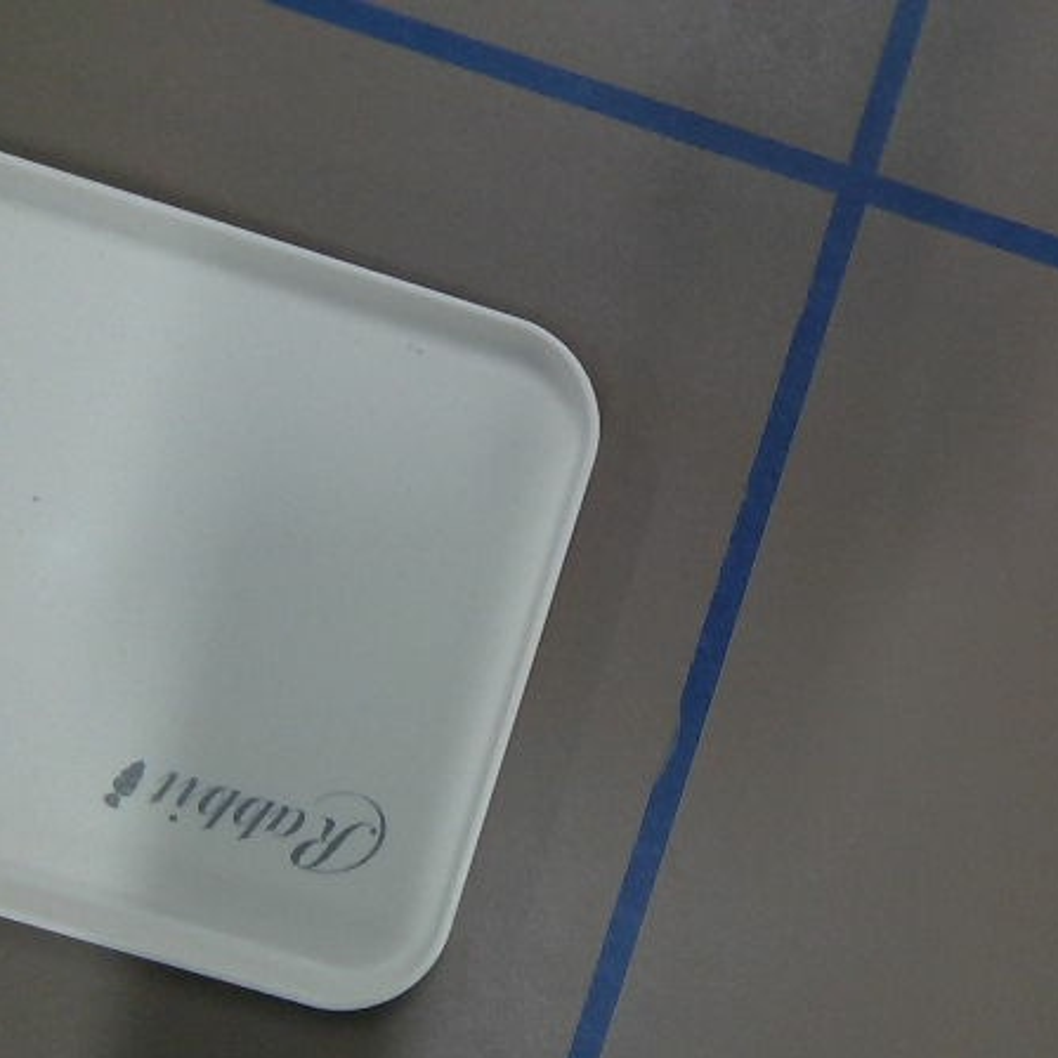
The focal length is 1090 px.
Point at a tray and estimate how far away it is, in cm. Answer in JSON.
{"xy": [244, 490], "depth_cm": 35.0}
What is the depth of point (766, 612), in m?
0.361
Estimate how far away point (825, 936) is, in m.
0.363
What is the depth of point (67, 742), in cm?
34.7
